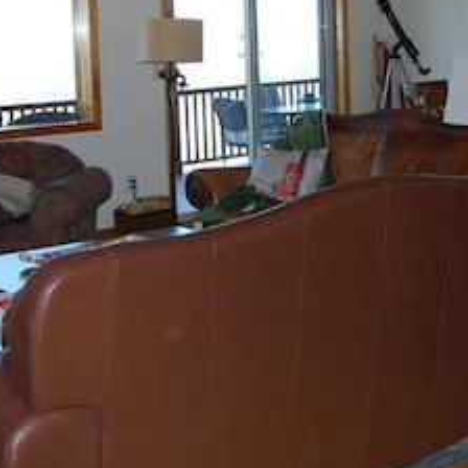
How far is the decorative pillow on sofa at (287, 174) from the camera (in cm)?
534.8
